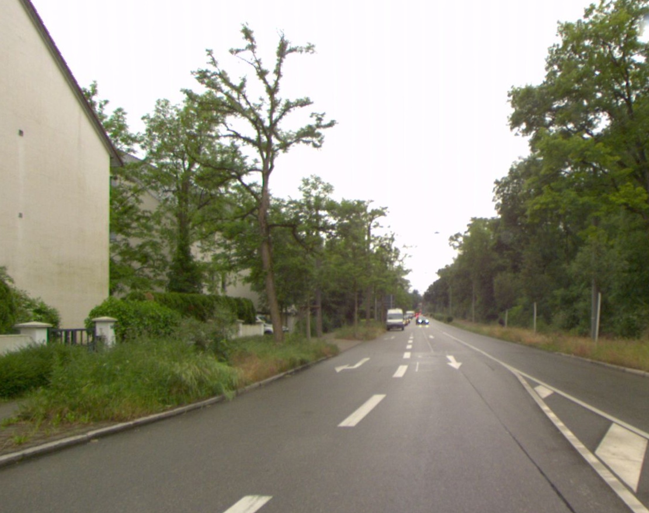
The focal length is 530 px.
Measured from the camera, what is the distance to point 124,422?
27.0 ft

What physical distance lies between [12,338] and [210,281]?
1941cm

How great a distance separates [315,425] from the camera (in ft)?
27.3

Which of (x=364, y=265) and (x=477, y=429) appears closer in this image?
(x=477, y=429)

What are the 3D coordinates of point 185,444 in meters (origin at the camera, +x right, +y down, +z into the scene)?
(-1.77, 2.56, 7.44)

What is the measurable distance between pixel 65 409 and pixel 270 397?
13.3 ft

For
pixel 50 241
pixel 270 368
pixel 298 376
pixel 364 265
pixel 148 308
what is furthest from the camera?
pixel 364 265

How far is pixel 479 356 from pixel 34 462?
1589 centimetres

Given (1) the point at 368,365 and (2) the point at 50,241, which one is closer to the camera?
(1) the point at 368,365

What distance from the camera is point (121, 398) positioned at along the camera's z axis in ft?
28.0

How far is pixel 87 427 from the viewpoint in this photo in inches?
323

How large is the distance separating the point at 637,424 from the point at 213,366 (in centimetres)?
839

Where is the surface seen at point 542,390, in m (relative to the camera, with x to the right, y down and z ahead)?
(4.80, 2.90, 10.66)

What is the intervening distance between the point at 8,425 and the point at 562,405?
29.6ft

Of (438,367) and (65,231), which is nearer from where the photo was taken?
(438,367)

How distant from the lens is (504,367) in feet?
50.0

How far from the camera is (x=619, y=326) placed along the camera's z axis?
93.8ft

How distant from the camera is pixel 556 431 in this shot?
6.77m

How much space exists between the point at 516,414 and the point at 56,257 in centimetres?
1807

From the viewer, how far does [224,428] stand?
27.7ft

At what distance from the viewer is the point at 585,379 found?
12554 millimetres

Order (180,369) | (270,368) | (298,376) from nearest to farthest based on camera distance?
(180,369) < (270,368) < (298,376)

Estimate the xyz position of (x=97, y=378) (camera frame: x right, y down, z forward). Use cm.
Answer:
(-342, 197, 908)
